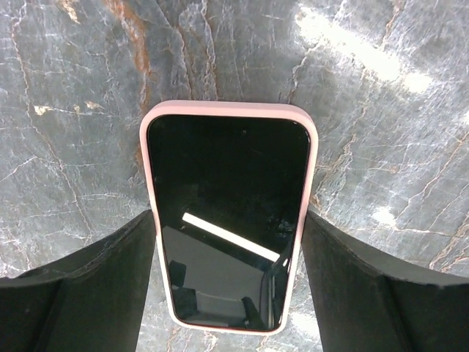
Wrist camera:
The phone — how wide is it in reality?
74 millimetres
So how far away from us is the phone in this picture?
126 millimetres
